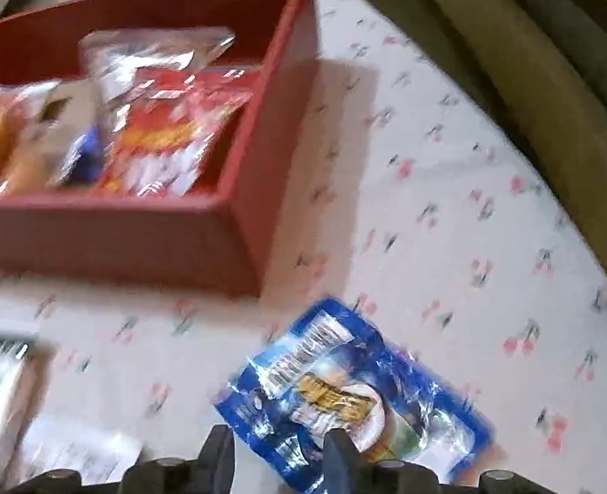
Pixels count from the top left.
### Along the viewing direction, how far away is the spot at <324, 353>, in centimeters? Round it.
19 centimeters

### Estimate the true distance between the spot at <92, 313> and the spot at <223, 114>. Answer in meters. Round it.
0.12 meters

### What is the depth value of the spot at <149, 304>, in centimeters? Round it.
23 centimeters

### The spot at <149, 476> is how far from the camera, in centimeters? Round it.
8 centimeters

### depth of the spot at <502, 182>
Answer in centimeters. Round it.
25 centimeters

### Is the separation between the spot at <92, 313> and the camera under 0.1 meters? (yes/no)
no

